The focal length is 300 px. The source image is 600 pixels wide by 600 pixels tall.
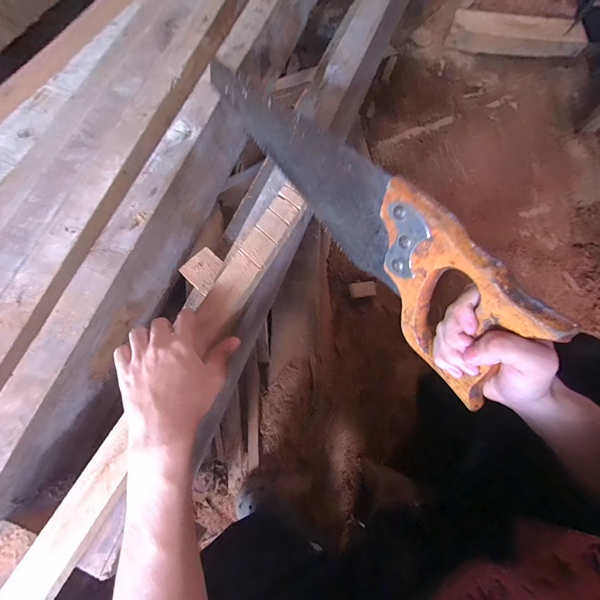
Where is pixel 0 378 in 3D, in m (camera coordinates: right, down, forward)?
(-0.346, 0.091, 0.340)

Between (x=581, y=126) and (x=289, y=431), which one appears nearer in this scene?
(x=289, y=431)

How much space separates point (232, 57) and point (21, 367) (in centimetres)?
57.8

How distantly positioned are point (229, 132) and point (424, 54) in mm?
1051

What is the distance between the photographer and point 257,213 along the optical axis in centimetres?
41.2

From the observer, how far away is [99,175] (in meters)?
0.435

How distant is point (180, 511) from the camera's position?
22.7cm

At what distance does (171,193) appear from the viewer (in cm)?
44.3

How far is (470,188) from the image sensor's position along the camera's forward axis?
0.916 m

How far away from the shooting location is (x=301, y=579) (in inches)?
22.18

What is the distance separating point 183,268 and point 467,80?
129.8 centimetres

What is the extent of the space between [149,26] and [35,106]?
0.343 m

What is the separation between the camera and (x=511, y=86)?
3.538 feet

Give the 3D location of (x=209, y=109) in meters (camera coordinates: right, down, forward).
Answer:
(-0.146, -0.309, 0.478)

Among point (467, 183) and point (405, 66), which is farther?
point (405, 66)

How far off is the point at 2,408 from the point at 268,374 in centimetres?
46.1

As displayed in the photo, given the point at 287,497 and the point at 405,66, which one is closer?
the point at 287,497

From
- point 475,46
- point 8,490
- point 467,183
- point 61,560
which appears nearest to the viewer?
point 61,560

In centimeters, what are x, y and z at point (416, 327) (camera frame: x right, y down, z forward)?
(11.4, 2.7, 28.8)

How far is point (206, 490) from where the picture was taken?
636 millimetres

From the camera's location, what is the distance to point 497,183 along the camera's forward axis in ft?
2.984

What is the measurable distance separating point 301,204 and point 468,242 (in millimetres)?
224

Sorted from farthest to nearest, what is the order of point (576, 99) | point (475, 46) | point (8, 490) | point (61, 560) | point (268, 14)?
point (475, 46) > point (576, 99) > point (268, 14) > point (8, 490) > point (61, 560)
